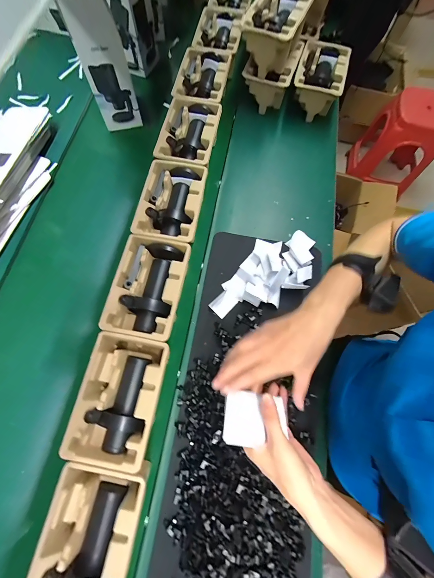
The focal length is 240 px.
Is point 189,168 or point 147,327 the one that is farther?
point 189,168

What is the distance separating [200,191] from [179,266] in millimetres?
209

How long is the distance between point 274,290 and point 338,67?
0.78 metres

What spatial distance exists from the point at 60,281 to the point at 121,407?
0.67 m

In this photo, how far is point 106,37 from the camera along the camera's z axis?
1.894 ft

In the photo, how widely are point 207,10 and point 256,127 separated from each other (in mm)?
444

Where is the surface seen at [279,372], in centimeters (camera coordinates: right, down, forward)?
(7.6, 10.2, 29.0)

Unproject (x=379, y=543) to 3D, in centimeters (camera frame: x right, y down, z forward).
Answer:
(16.8, 26.4, 24.7)

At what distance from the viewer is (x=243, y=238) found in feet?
2.20

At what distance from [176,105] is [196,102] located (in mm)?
59

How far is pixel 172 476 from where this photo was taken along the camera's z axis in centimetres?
49.0

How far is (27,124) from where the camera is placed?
28.20 inches

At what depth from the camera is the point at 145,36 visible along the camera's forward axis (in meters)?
0.78

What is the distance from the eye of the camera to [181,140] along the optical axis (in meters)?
0.66

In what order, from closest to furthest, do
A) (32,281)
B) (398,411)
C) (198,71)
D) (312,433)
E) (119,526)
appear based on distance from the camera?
1. (398,411)
2. (119,526)
3. (312,433)
4. (198,71)
5. (32,281)

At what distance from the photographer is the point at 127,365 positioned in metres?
0.51

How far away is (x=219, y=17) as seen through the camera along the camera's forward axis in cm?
84.6

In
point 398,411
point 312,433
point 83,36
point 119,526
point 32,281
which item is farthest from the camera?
point 32,281

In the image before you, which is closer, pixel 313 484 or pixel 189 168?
pixel 313 484

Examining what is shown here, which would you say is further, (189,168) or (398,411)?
(189,168)

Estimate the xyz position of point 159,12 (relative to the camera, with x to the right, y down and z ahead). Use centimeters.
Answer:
(-21.1, -101.2, 86.6)

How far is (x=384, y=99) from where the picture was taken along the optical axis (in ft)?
4.91

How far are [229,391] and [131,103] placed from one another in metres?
0.87
